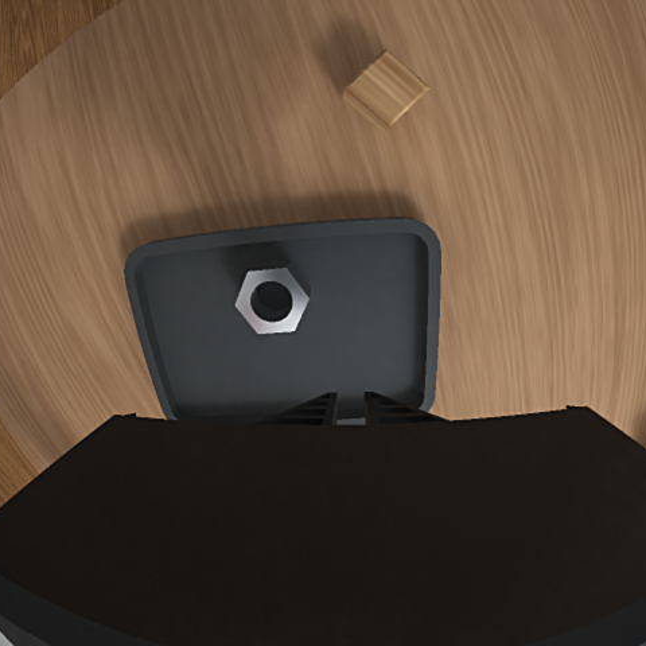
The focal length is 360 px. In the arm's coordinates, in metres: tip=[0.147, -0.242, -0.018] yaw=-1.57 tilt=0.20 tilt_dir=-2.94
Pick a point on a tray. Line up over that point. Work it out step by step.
Tray: pixel (334, 339)
Spot straight below the gripper: (345, 341)
Error right in the image ≈ -0.006 m
Error up in the image ≈ 0.002 m
Image right, in the arm's axes = (cos(yaw), sin(yaw)) = (cos(-1.57), sin(-1.57)) = (0.001, -1.000)
Image up, in the arm's axes = (-sin(yaw), cos(yaw)) = (1.000, 0.001)
Move = error right × image right + error up × image up = -0.006 × (0.001, -1.000) + 0.002 × (1.000, 0.001) = (0.002, 0.006) m
New position = tip + move = (0.147, -0.242) + (0.002, 0.006) = (0.149, -0.236) m
Distance to move = √(0.002² + 0.006²) = 0.006 m
Lined up already (within 0.02 m)? 0.006 < 0.02, so yes
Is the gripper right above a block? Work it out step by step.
Block: pixel (384, 90)
Spot straight below the gripper: (345, 341)
Error right in the image ≈ 0.018 m
Error up in the image ≈ 0.126 m
Image right, in the arm's axes = (cos(yaw), sin(yaw)) = (cos(-1.57), sin(-1.57)) = (0.001, -1.000)
Image up, in the arm's axes = (-sin(yaw), cos(yaw)) = (1.000, 0.001)
Move = error right × image right + error up × image up = 0.018 × (0.001, -1.000) + 0.126 × (1.000, 0.001) = (0.126, -0.018) m
New position = tip + move = (0.147, -0.242) + (0.126, -0.018) = (0.273, -0.260) m
Distance to move = √(0.126² + (-0.018)²) = 0.127 m
Lined up (within 0.02 m)? 0.127 ≥ 0.02, so no
